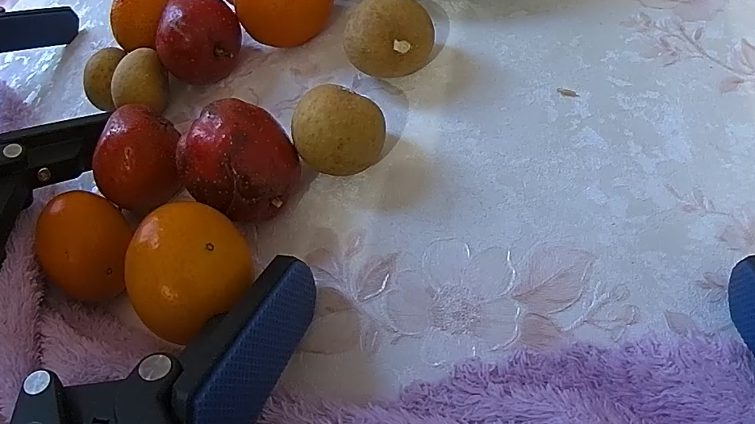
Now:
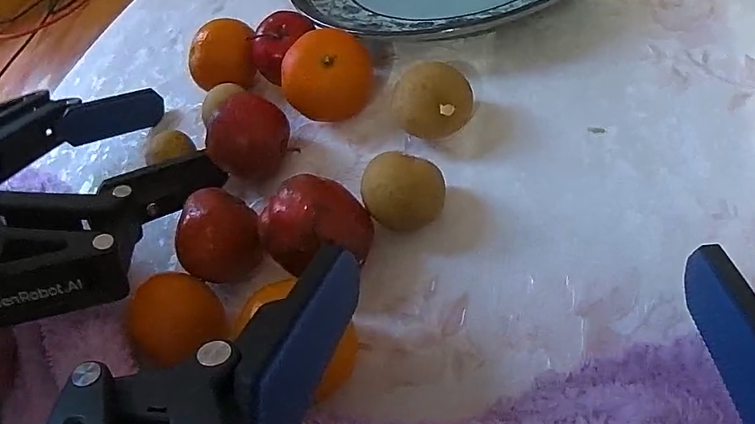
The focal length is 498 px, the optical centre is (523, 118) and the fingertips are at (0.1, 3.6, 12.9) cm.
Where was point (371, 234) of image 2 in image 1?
[295, 173]
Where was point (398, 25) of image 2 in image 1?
out of view
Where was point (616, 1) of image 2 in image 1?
out of view
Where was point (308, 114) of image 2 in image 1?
[254, 35]
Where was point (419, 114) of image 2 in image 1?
[370, 47]
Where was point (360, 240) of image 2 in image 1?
[281, 177]
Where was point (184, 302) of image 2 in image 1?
[94, 227]
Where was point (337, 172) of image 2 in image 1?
[276, 102]
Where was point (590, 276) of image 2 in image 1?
[536, 255]
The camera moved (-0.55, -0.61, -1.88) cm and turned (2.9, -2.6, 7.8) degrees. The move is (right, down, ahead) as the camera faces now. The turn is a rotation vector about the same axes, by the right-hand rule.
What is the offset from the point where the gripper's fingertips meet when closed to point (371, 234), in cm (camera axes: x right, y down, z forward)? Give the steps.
In image 1: (295, 173)
Lens distortion: too large to triangulate
Depth: about 13.7 cm
Right of the camera: about -4.4 cm
Down from the camera: about 3.4 cm
Offset = (right, down, depth) - fingertips = (-4.4, 3.4, 13.7) - (0.1, 3.6, 12.9) = (-4.5, -0.2, 0.8) cm
Between the fingers? maybe
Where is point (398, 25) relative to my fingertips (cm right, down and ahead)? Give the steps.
In image 1: out of view, so can't triangulate
Depth: about 20.2 cm
Right of the camera: about -5.3 cm
Down from the camera: about -3.9 cm
Offset = (right, down, depth) - fingertips = (-5.3, -3.9, 20.2) - (0.1, 3.6, 12.9) = (-5.4, -7.5, 7.3) cm
Between the fingers? no
